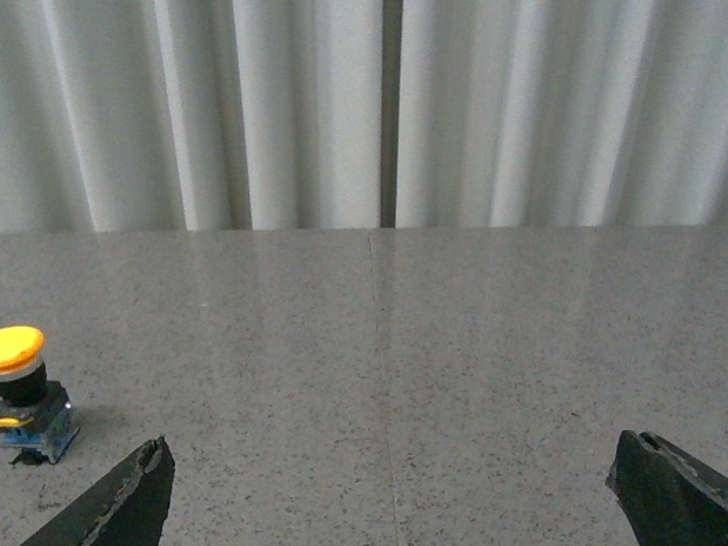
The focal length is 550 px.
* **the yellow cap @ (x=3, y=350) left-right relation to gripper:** left
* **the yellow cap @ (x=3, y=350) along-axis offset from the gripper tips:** 17 centimetres
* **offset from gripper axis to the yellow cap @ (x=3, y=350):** 18 centimetres left, 9 centimetres down
